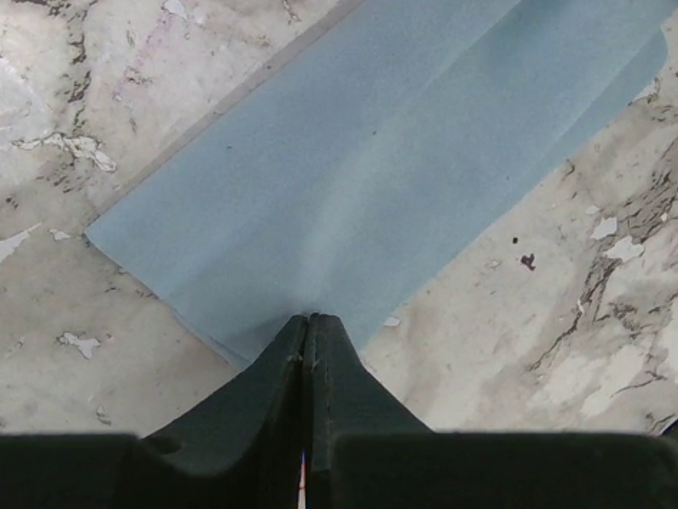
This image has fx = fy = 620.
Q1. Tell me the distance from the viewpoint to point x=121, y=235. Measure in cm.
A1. Approximately 13.1 cm.

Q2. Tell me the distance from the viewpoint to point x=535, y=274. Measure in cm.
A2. Approximately 17.1 cm.

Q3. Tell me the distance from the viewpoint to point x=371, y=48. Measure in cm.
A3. Approximately 13.2 cm.

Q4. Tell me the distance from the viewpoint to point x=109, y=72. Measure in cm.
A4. Approximately 12.2 cm.

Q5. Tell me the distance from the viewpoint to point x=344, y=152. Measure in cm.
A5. Approximately 13.8 cm.

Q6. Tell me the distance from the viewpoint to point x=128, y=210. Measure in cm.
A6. Approximately 12.9 cm.

